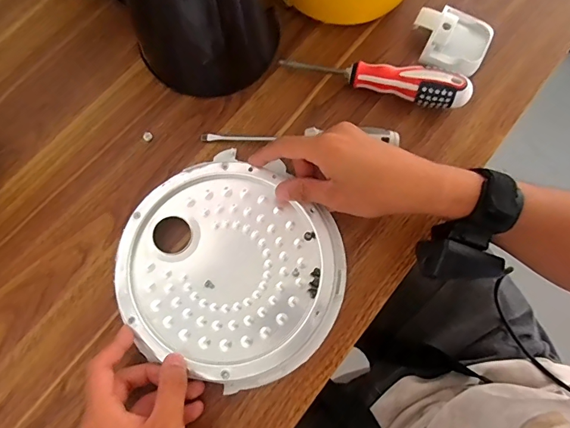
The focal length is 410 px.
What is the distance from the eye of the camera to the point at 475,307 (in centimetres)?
49.7

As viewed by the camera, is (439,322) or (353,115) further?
(439,322)

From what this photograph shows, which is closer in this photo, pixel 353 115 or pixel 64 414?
pixel 64 414

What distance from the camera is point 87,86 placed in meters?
0.419

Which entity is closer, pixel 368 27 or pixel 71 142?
pixel 71 142

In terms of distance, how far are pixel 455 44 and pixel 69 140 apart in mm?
406

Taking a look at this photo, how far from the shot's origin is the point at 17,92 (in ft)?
1.348

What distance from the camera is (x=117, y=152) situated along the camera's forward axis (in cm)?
40.3

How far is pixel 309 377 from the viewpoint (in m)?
0.350

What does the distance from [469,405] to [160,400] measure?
0.838 feet

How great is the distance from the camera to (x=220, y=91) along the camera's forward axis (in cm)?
42.3

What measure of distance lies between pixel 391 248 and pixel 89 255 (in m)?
0.276

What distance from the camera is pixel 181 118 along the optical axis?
413 mm

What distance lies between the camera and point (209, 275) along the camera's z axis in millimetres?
358

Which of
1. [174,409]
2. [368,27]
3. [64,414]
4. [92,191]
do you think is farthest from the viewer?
[368,27]

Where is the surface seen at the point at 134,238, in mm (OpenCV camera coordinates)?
(-130, 21, 358)

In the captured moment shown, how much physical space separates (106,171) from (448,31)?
0.375 meters

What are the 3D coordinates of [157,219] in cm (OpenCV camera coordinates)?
(-11.3, 0.4, 36.5)

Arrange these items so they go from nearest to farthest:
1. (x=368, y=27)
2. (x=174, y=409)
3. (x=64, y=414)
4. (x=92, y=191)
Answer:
(x=174, y=409), (x=64, y=414), (x=92, y=191), (x=368, y=27)

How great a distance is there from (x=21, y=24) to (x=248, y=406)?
1.479 ft

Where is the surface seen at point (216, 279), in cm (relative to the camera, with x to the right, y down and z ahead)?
(-5.9, 5.6, 35.7)

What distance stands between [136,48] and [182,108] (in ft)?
0.271

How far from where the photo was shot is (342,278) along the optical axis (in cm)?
36.6
